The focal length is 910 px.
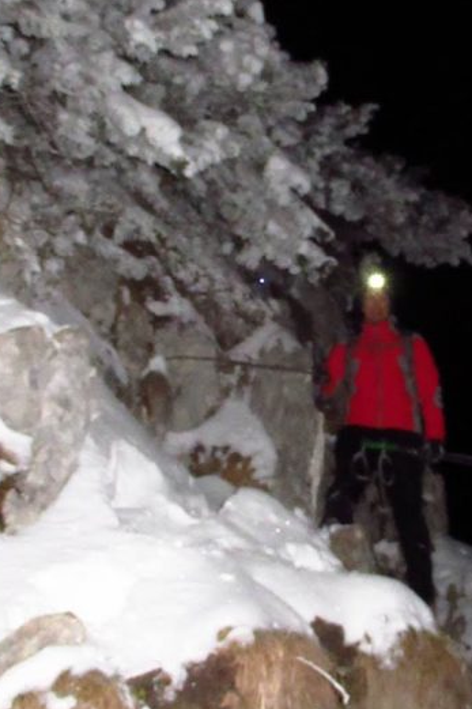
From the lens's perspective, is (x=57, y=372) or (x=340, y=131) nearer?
(x=57, y=372)

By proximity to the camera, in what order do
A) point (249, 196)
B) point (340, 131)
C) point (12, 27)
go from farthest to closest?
point (340, 131) > point (249, 196) > point (12, 27)

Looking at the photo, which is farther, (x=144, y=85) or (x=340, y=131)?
(x=340, y=131)

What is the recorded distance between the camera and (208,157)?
748cm

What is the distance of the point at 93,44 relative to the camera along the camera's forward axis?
6.96 metres

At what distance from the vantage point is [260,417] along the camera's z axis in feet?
32.6

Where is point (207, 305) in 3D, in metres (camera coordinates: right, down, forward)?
(-0.32, -0.56, 10.46)

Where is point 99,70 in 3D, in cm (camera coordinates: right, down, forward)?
(-102, -215, 691)

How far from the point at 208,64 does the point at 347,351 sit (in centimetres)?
293

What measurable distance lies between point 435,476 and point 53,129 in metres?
7.33

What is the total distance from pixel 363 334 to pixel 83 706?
517cm

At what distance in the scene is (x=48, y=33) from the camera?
6.81 m

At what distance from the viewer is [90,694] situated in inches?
162

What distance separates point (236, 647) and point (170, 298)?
590cm

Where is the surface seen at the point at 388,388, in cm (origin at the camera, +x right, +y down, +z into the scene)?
(142, 31, 836)

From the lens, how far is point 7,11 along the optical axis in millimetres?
6755

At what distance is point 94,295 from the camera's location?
937cm

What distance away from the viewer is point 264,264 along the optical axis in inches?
453

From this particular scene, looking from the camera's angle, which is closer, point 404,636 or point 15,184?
point 404,636

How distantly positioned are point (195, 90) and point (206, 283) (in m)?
2.66

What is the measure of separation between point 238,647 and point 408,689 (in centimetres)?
151

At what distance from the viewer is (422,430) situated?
8.25 metres

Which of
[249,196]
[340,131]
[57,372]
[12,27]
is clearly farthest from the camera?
[340,131]
